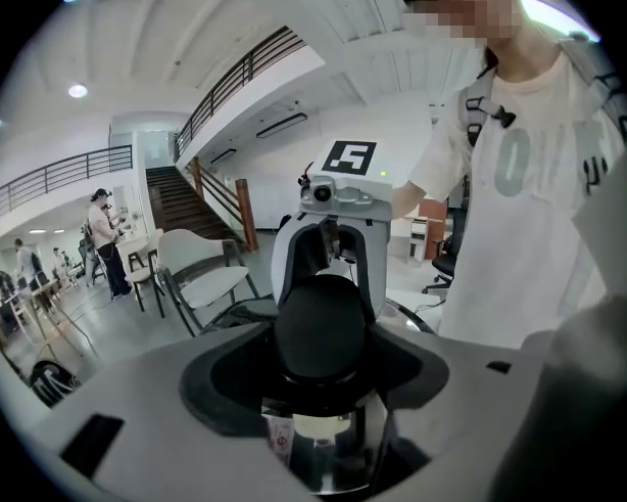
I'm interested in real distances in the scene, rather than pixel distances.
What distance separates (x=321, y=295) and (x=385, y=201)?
117 millimetres

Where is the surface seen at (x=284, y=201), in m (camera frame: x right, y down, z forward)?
(-0.690, -1.163, 3.519)

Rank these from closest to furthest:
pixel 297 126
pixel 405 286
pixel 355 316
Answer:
pixel 355 316
pixel 405 286
pixel 297 126

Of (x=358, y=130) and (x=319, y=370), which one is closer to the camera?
(x=319, y=370)

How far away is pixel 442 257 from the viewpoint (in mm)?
1404

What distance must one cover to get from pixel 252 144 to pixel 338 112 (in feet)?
7.565

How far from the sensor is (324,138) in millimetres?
2578

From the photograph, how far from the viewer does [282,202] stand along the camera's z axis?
355.2 centimetres

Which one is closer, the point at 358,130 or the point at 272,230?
the point at 358,130

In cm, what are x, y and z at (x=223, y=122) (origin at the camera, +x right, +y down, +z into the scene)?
(-165.1, -233.8, 207.0)

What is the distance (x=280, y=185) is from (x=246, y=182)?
115.4cm

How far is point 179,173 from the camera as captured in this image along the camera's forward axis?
3.428 m

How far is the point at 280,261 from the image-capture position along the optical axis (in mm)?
140

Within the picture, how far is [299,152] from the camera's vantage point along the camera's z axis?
291.2 cm

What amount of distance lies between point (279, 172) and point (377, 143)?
369.8cm

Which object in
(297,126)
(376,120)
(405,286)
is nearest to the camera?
(405,286)

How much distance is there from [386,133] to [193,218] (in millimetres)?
3937

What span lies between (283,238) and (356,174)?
0.098 meters

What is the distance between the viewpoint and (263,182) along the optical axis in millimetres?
3619

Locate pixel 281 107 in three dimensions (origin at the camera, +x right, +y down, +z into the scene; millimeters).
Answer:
(-593, -2605, 2168)

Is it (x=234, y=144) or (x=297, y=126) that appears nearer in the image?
(x=297, y=126)

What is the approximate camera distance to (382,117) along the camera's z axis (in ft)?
6.479

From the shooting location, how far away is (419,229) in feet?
6.467
